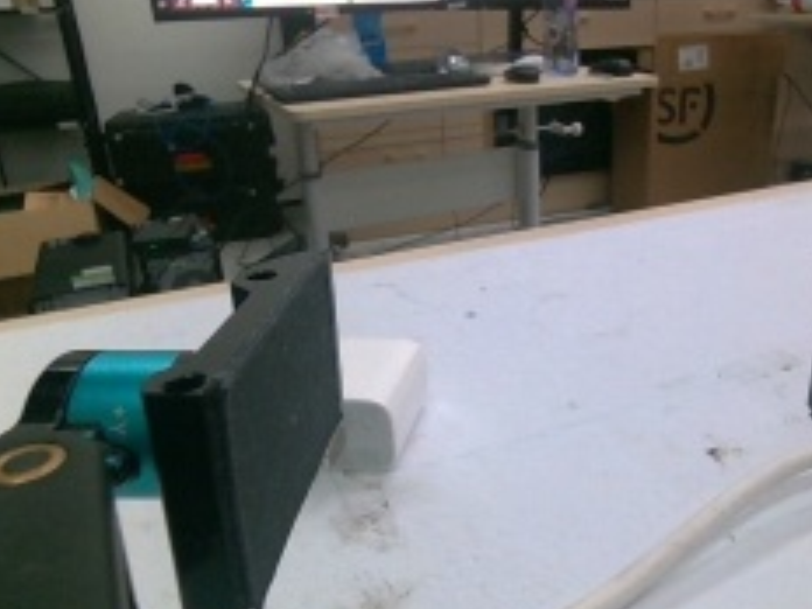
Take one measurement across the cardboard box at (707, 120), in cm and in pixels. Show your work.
Real span ≈ 57.7 cm
Opposite edges: (617, 120), (775, 120)
Apparent span = 775 − 617 = 158 px
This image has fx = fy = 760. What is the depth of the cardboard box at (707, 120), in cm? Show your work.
Depth = focal length × real span / apparent span = 760 × 57.7 / 158 = 277.5 cm
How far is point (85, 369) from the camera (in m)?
0.083
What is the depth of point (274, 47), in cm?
182.5
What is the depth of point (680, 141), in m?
2.662
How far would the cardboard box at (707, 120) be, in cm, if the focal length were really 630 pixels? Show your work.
Depth = focal length × real span / apparent span = 630 × 57.7 / 158 = 230.1 cm
